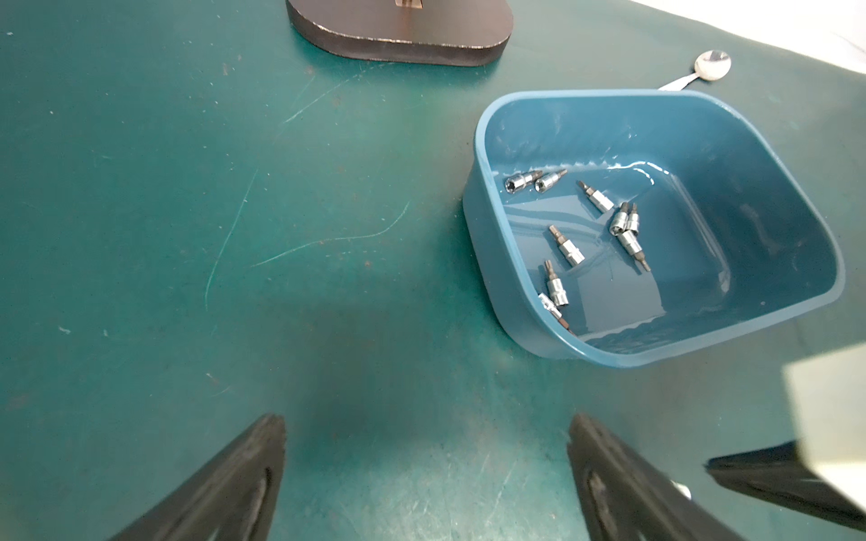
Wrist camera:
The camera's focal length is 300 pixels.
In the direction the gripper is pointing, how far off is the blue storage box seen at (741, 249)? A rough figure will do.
approx. 16 cm
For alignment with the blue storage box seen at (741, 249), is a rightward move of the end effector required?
yes
